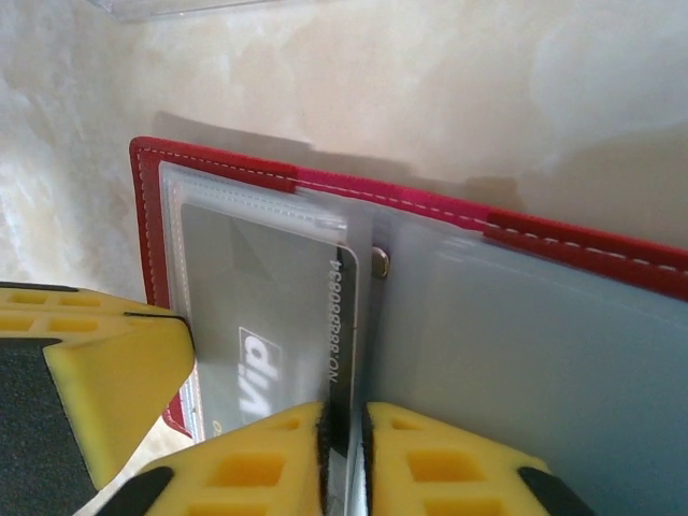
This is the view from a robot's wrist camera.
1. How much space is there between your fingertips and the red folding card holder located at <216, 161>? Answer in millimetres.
70
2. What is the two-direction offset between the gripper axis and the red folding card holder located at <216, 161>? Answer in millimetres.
left: 32, then up: 49
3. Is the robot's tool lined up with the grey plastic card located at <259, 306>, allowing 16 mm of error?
no
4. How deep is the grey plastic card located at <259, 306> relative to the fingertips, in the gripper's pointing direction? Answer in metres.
0.014
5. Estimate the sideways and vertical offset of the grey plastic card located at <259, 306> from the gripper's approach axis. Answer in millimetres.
left: 20, then up: 21
